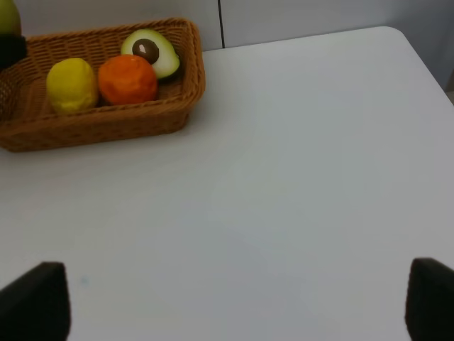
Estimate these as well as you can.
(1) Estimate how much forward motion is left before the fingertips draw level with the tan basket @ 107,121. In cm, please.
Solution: 37.5
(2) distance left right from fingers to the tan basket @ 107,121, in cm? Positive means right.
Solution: -13.8
